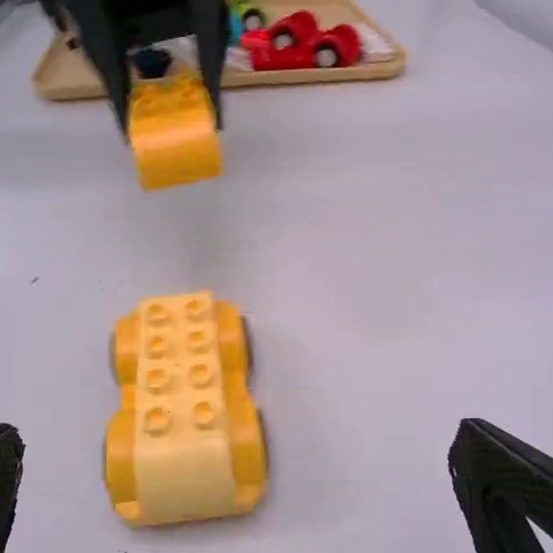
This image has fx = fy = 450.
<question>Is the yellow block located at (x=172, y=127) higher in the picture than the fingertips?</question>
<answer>yes</answer>
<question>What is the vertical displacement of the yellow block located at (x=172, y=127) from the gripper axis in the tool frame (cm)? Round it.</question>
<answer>up 5</answer>
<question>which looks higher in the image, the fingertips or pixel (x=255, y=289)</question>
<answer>pixel (x=255, y=289)</answer>
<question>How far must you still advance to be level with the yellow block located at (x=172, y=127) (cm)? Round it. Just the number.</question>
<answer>10</answer>
